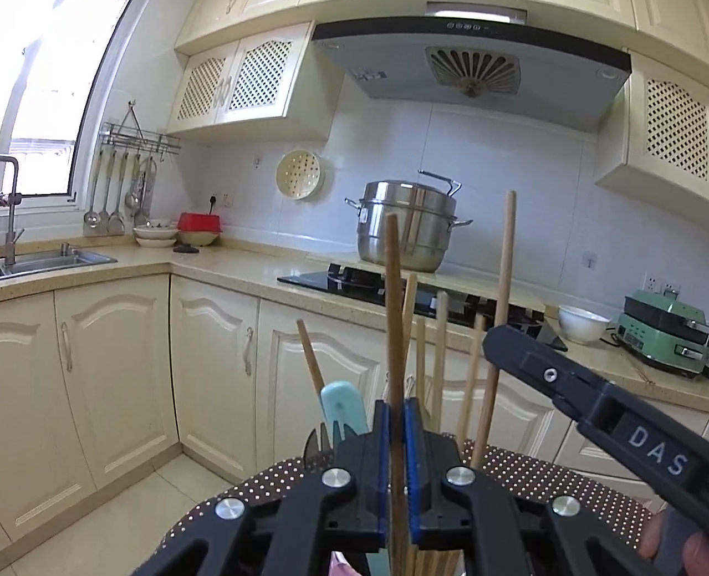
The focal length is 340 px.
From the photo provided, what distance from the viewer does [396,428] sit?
0.116 meters

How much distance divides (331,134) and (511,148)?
70.8 cm

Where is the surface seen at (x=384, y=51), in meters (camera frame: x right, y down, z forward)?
(0.066, -0.701, 0.825)

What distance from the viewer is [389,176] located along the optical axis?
4.035ft

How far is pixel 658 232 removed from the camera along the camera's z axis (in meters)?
0.829

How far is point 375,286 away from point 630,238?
0.903m

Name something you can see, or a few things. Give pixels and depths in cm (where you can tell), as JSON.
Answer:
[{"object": "green appliance", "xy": [667, 335], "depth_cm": 55.6}, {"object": "white bowl", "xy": [583, 321], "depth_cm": 68.2}, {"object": "light blue handle", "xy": [343, 407], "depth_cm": 16.9}, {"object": "brown dotted cloth", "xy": [556, 485], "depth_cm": 30.8}, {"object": "upright chopstick", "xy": [394, 297]}, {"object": "steel pot", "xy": [409, 230], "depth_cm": 88.7}]

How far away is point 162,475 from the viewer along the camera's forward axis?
3.127 ft

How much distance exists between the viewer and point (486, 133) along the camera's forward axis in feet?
3.492

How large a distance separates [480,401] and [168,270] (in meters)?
0.961

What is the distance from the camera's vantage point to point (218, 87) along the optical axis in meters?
1.165

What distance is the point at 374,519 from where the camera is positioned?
0.065 metres

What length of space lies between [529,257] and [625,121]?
57.7 cm

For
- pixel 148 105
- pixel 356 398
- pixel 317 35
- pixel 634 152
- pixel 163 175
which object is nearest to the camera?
pixel 356 398

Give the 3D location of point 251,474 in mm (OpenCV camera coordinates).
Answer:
(-356, 599, 962)

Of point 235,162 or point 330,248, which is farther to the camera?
point 235,162

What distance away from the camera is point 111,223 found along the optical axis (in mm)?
1169

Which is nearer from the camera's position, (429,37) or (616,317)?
(429,37)
